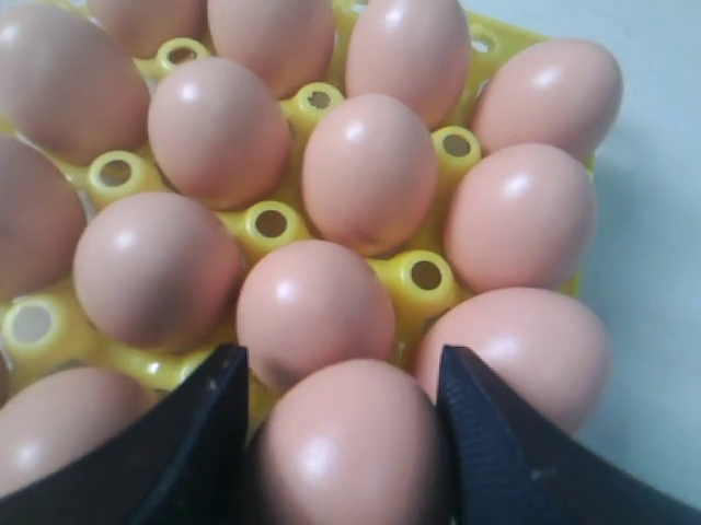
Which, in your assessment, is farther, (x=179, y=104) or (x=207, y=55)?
(x=207, y=55)

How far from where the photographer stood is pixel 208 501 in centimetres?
9.1

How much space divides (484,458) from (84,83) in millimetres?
144

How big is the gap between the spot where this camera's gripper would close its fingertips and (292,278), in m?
0.028

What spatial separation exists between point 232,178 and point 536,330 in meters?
0.092

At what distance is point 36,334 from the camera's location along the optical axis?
144mm

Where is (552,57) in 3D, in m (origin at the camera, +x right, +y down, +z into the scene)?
(0.062, -0.056, 0.166)

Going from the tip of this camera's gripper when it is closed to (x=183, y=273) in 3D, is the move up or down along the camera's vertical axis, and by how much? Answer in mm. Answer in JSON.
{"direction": "up", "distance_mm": 23}

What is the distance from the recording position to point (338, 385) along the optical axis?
10.1 centimetres

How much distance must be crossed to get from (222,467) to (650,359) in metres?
0.177

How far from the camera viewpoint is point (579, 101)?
0.538 feet

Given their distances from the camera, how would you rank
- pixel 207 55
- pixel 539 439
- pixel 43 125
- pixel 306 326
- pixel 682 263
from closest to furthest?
1. pixel 539 439
2. pixel 306 326
3. pixel 43 125
4. pixel 207 55
5. pixel 682 263

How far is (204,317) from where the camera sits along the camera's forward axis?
14.1cm

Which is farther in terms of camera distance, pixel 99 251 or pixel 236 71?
pixel 236 71

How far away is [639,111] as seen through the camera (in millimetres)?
259

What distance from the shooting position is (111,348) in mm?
149

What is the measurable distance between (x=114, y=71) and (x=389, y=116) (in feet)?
0.279

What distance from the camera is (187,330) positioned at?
0.139 metres

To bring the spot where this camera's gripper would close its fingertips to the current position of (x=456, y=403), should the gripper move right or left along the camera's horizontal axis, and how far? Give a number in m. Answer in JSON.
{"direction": "right", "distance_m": 0.021}

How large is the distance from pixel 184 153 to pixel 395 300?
7.3 cm

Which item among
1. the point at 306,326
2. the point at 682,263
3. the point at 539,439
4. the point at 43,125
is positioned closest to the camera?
the point at 539,439

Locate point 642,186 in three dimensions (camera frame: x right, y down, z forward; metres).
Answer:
(0.130, -0.024, 0.241)

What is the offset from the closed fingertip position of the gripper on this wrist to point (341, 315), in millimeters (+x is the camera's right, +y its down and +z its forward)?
(-1, -13, 11)

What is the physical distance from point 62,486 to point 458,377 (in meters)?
0.067

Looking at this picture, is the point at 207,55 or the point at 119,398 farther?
the point at 207,55

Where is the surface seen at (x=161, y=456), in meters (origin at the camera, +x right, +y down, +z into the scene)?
(-0.025, 0.029, 0.073)

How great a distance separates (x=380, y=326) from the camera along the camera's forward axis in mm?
140
